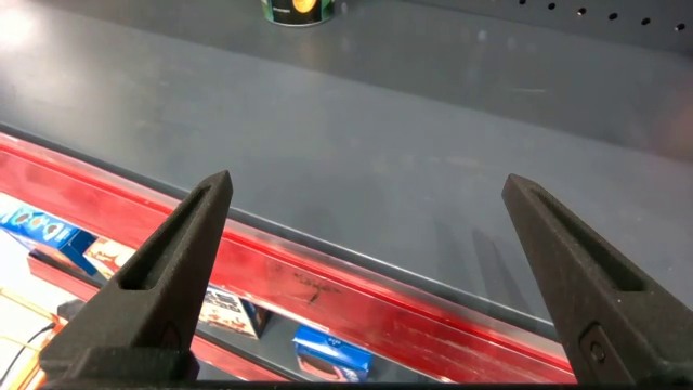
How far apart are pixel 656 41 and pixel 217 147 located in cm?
37.5

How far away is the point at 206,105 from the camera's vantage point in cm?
23.6

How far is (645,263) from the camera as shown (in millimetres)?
172

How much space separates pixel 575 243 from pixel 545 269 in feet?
0.04

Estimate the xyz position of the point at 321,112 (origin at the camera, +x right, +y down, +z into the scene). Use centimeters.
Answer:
(-1.7, -5.5, 23.6)

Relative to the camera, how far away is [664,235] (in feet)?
0.60

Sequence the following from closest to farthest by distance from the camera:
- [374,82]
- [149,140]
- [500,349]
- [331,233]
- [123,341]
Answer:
[123,341]
[500,349]
[331,233]
[149,140]
[374,82]

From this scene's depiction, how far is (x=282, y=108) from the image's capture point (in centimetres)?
23.6

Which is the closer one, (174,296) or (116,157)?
(174,296)

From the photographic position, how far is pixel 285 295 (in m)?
0.18

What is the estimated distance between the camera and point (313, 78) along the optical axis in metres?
0.26

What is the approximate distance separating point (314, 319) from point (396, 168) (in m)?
0.10

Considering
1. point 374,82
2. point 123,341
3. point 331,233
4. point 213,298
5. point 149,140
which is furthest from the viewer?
point 213,298

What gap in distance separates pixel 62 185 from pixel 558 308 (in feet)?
0.82

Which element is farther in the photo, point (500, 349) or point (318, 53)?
point (318, 53)

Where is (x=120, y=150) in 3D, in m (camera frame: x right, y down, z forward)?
(-0.133, -0.026, 0.206)

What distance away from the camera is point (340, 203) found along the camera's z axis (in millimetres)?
188

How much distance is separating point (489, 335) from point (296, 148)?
0.465 ft

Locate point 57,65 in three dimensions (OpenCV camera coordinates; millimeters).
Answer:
(-214, -96, 258)

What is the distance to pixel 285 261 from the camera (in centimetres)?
17.0

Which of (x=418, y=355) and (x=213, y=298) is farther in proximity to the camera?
(x=213, y=298)

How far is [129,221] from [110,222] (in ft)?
0.06

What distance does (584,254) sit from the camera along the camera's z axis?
86 mm
